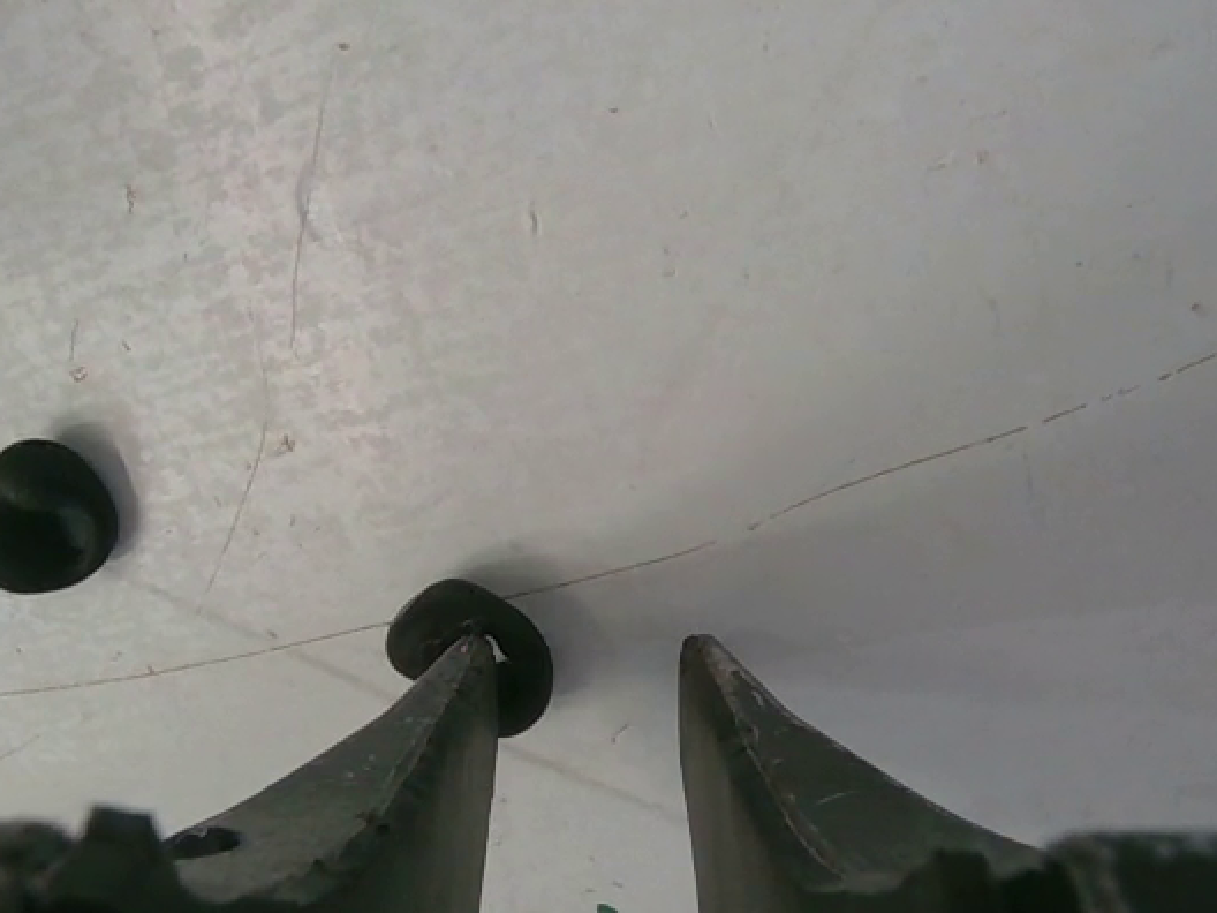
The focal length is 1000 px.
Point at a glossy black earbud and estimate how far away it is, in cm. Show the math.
Position in the image: (38, 533)
Edges: (4, 588), (82, 457)
Span in the image = √((82 − 4)² + (588 − 457)²) = 152 px
True span ≈ 2.6 cm
Distance = focal length × true span / span in the image = 1000 × 2.6 / 152 = 17.1 cm
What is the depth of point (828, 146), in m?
0.118
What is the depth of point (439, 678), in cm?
12.3
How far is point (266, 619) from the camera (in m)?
0.170
